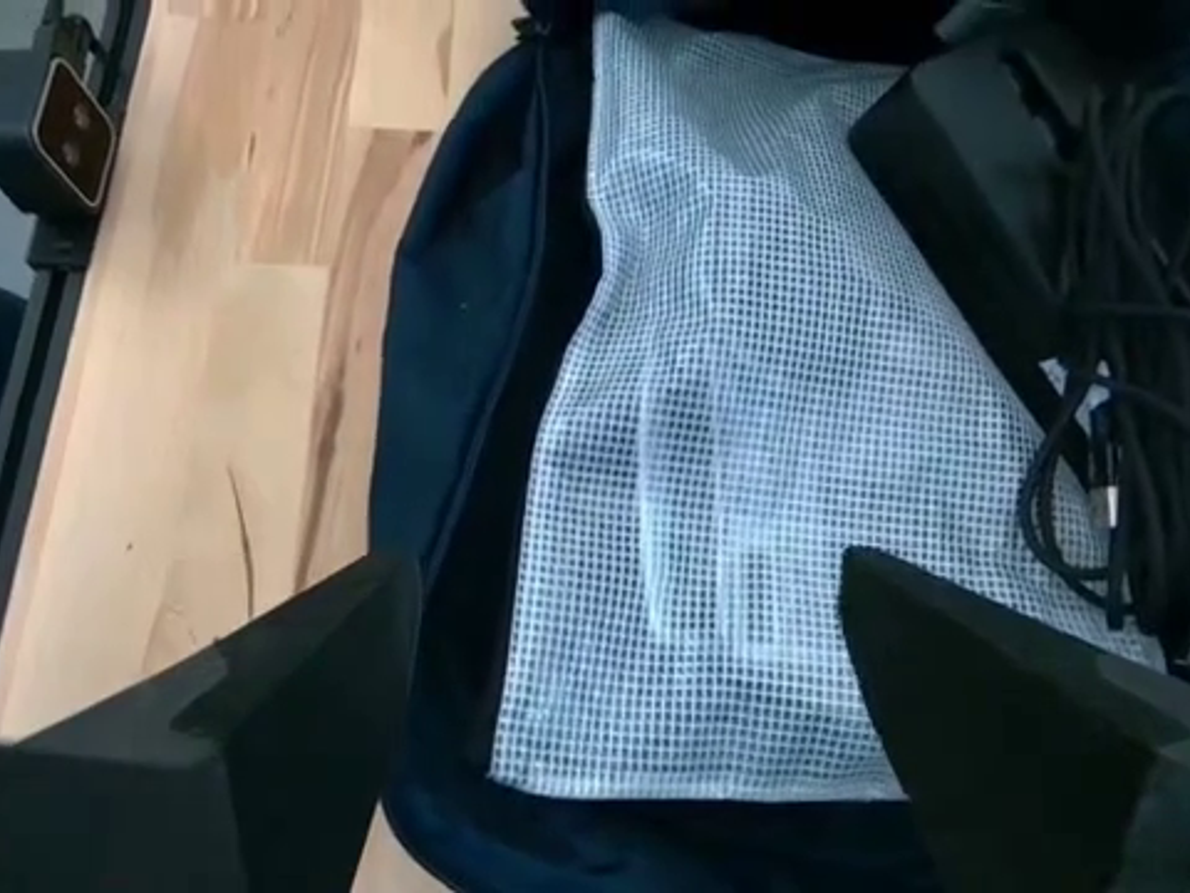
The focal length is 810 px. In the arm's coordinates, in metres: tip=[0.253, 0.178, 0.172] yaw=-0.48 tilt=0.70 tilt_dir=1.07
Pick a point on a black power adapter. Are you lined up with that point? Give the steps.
Black power adapter: pixel (1012, 172)
Spot straight below the gripper: (594, 656)
Gap right in the image ≈ 0.141 m
Gap up in the image ≈ 0.158 m
Image right, in the arm's axes = (cos(yaw), sin(yaw)) = (cos(-0.48), sin(-0.48)) = (0.887, -0.462)
Image up, in the arm's axes = (-sin(yaw), cos(yaw)) = (0.462, 0.887)
Move = gap right · image right + gap up · image up = 0.141 · (0.887, -0.462) + 0.158 · (0.462, 0.887) = (0.198, 0.075) m
New position = tip + move = (0.253, 0.178) + (0.198, 0.075) = (0.451, 0.253) m
Length of the move = √(0.198² + 0.075²) = 0.212 m
Lined up (within 0.02 m)? 0.212 ≥ 0.02, so no
